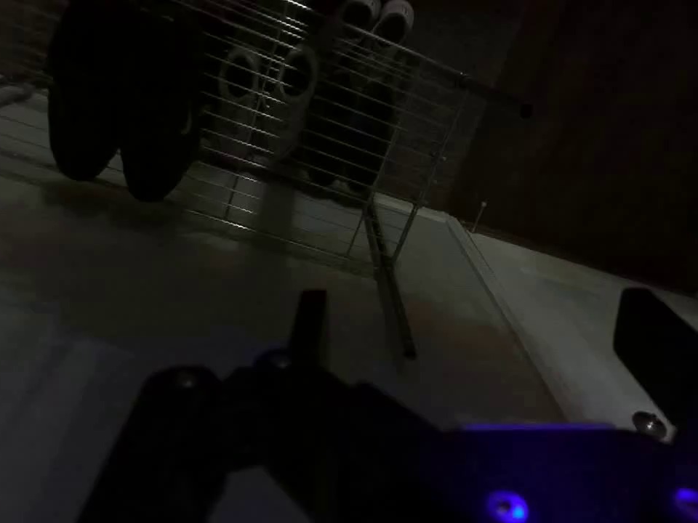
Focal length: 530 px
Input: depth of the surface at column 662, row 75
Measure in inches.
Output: about 63.6 in
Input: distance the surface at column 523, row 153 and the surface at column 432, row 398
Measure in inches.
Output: about 45.1 in
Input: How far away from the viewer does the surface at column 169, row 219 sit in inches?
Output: about 42.2 in
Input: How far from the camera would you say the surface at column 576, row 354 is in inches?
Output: about 44.2 in
